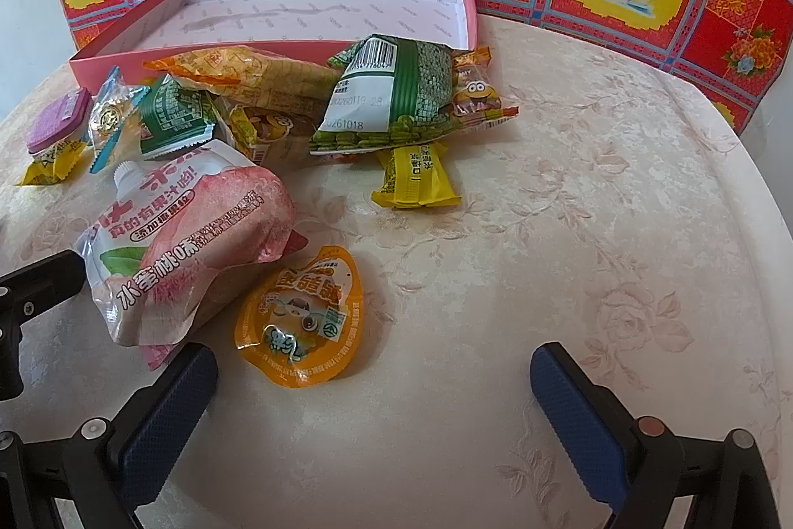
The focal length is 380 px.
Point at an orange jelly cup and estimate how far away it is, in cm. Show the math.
Position in the image: (302, 318)
Edge pixels: (243, 358), (362, 294)
Span in pixels = √((362 - 243)² + (358 - 294)²) = 135 px
Real span ≈ 3.9 cm
Distance = focal length × real span / span in pixels = 380 × 3.9 / 135 = 11.0 cm
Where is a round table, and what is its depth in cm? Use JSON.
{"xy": [594, 256], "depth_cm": 13.5}
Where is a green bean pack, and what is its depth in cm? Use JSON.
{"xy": [395, 94], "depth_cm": 12.5}
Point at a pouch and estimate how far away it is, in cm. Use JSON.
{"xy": [190, 243], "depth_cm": 9.9}
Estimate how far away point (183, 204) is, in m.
0.111
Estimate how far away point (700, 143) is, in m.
0.181
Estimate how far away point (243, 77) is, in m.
0.115
